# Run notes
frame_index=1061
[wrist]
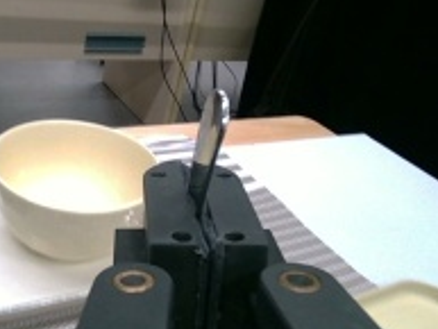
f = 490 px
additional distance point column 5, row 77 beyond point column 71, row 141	160.8 centimetres.
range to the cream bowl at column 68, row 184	38.2 centimetres.
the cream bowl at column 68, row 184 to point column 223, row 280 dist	32.3 centimetres.
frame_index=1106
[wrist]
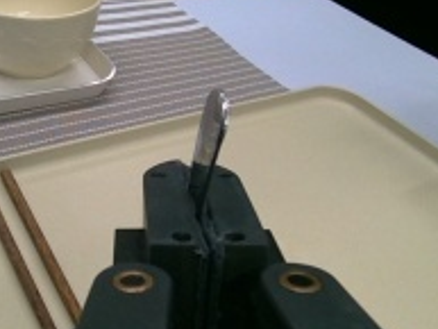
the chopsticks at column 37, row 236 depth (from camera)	26.4 centimetres.
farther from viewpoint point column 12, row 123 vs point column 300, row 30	Point column 300, row 30.
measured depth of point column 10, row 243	25.5 centimetres.
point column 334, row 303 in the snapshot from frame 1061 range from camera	7.1 centimetres.
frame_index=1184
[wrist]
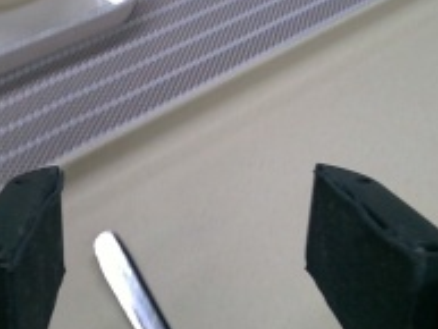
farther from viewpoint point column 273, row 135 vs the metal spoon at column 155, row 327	Point column 273, row 135.
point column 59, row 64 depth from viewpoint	21.1 centimetres.
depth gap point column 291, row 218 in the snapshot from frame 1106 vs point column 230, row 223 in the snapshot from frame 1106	25.0 centimetres.
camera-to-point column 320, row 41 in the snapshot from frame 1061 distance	150.5 centimetres.
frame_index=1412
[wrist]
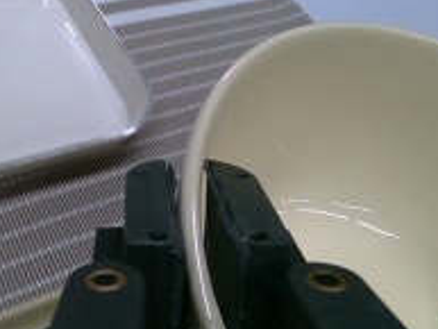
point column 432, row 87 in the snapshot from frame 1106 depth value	56.3 centimetres.
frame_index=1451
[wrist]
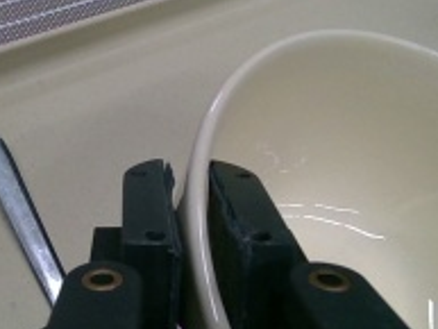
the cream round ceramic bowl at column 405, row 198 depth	15.0 centimetres.
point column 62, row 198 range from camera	15.6 centimetres.
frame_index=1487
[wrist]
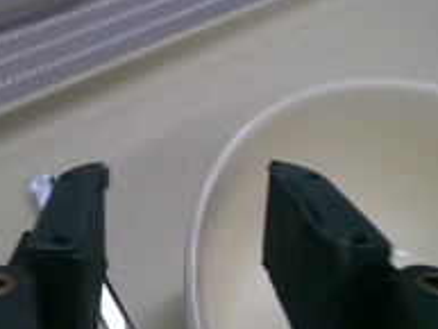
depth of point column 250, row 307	16.5 centimetres.
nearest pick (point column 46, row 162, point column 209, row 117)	Point column 46, row 162.
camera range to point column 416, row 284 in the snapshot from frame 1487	7.2 centimetres.
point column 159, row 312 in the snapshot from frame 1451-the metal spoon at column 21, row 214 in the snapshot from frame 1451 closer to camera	Point column 159, row 312 in the snapshot from frame 1451.
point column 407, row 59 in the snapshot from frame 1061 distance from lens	134.6 centimetres.
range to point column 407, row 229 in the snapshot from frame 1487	19.4 centimetres.
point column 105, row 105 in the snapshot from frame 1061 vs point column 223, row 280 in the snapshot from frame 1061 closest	Point column 223, row 280 in the snapshot from frame 1061.
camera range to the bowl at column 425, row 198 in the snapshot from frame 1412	14.0 centimetres.
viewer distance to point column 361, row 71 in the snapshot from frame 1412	12.2 centimetres.
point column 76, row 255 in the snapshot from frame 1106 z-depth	26.8 centimetres.
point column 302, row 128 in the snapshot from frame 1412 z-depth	12.8 centimetres.
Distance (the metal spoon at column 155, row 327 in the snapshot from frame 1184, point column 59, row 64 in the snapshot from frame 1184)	12.4 centimetres.
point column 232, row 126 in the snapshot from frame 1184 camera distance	20.0 centimetres.
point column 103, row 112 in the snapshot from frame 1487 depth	19.7 centimetres.
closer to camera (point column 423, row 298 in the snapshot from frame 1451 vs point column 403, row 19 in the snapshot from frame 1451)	Point column 423, row 298 in the snapshot from frame 1451.
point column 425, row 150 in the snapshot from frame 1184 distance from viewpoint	20.5 centimetres.
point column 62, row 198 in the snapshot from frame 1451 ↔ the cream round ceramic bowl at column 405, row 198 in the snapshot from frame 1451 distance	10.4 centimetres.
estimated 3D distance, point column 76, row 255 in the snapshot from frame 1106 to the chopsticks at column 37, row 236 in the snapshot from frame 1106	2.4 centimetres.
